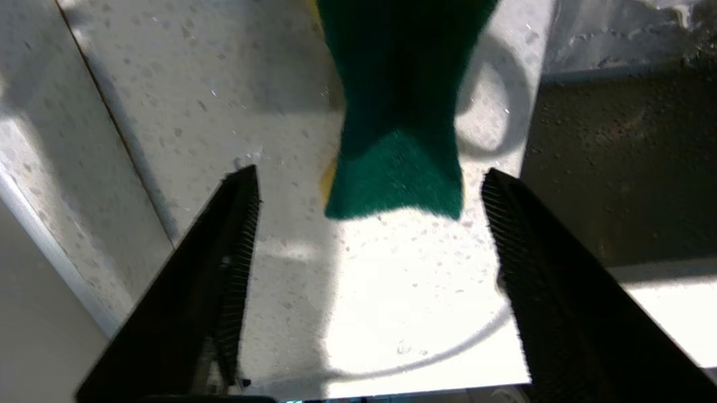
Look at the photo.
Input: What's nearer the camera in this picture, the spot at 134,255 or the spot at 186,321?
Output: the spot at 186,321
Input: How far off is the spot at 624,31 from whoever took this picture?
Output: 36.0 centimetres
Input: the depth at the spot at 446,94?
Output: 14.6 centimetres
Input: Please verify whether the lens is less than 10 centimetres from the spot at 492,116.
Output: no
